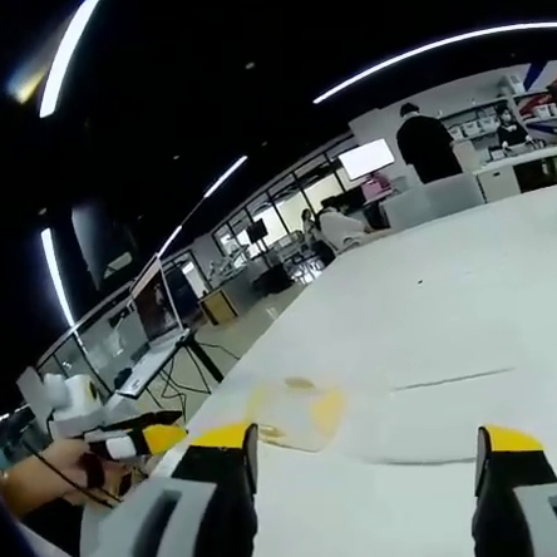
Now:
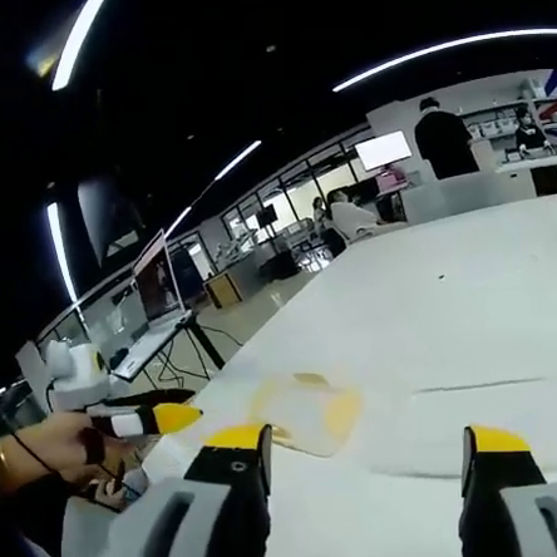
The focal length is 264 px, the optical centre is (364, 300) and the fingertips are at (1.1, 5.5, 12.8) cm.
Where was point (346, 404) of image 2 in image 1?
[332, 403]
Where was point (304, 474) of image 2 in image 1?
[295, 469]
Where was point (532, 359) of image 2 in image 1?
[506, 350]
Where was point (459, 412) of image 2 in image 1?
[438, 404]
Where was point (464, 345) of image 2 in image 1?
[442, 343]
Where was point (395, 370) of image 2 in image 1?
[378, 370]
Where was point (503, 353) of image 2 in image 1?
[479, 347]
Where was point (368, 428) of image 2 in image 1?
[352, 423]
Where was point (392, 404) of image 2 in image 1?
[374, 401]
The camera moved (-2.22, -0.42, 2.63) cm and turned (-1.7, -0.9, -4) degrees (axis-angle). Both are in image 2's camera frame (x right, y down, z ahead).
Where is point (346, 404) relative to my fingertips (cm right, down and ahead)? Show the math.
Same point in image 1: (332, 403)
Lens distortion: too large to triangulate
Depth by eye ≈ 31.9 cm
Right of the camera ≈ -2.3 cm
Down from the camera ≈ 13.2 cm
From the fingertips = (right, down, depth) − fingertips = (-2.3, 13.2, 31.9) − (1.1, 5.5, 12.8) = (-3.4, 7.7, 19.1) cm
Is that point where the fingertips would close? no
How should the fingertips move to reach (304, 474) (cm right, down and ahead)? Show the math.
Same point in image 1: (295, 469)
Lens distortion: too large to triangulate
Depth by eye ≈ 23.7 cm
Right of the camera ≈ -6.6 cm
Down from the camera ≈ 18.9 cm
From the fingertips = (right, down, depth) − fingertips = (-6.6, 18.9, 23.7) − (1.1, 5.5, 12.8) = (-7.7, 13.4, 10.9) cm
Is that point where the fingertips would close? no
